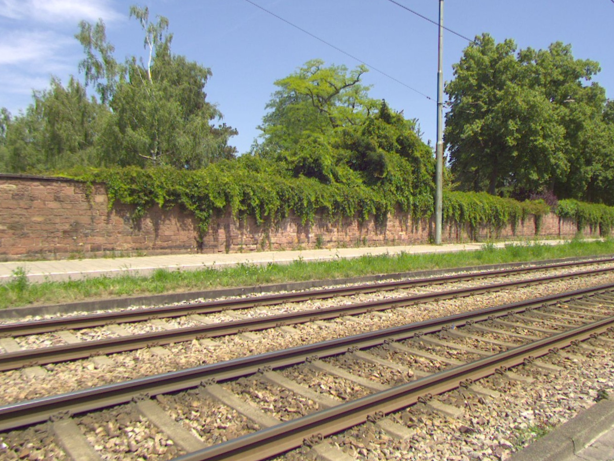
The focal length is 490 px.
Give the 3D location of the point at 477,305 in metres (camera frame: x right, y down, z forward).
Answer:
(3.15, 1.33, 9.05)

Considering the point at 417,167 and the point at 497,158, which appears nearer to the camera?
the point at 417,167

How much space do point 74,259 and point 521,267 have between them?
1381 cm

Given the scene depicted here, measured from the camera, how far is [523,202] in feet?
104

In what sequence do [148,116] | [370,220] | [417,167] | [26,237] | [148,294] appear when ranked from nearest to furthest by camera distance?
[148,294] → [26,237] → [370,220] → [417,167] → [148,116]

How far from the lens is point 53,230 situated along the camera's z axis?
12604 millimetres

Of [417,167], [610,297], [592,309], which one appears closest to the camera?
[592,309]

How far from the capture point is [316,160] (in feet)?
63.8

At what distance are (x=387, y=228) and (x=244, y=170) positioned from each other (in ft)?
24.7

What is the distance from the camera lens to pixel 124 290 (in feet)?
26.9

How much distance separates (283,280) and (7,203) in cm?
730

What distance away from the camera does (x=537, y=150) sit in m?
36.2

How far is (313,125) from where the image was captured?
125ft

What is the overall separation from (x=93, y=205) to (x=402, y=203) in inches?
537

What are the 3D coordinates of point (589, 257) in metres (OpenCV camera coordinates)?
(11.72, 1.06, 20.37)

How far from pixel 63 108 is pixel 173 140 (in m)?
14.1

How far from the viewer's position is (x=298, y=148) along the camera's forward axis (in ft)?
65.4

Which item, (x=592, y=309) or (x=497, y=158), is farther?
(x=497, y=158)

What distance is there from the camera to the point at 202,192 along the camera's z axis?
14996 mm

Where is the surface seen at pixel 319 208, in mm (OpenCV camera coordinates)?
(476, -811, 18752)

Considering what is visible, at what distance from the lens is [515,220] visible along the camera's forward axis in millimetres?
30856

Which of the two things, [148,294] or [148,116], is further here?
[148,116]

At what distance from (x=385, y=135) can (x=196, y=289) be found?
15397 millimetres
